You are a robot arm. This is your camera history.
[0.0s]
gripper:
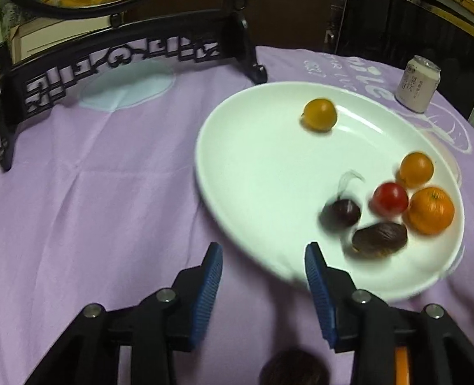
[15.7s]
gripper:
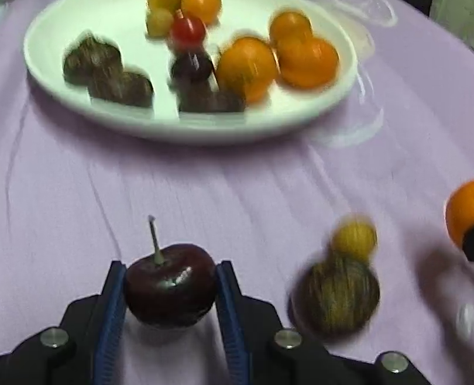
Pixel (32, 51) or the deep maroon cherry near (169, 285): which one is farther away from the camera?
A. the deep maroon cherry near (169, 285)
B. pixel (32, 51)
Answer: B
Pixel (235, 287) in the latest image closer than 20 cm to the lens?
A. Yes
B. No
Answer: A
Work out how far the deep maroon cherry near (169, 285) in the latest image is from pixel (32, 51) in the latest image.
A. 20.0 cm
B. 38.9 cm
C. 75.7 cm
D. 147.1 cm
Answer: A
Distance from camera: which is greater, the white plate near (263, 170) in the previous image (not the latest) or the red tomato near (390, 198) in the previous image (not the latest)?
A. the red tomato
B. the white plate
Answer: B
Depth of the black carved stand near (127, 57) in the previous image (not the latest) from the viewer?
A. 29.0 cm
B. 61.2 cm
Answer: A
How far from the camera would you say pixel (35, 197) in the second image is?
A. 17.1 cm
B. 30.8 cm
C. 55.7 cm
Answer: A
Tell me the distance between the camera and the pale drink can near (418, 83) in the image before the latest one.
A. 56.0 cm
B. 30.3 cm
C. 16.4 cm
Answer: B
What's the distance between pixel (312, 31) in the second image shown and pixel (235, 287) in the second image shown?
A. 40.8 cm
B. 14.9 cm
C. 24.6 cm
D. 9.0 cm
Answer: C
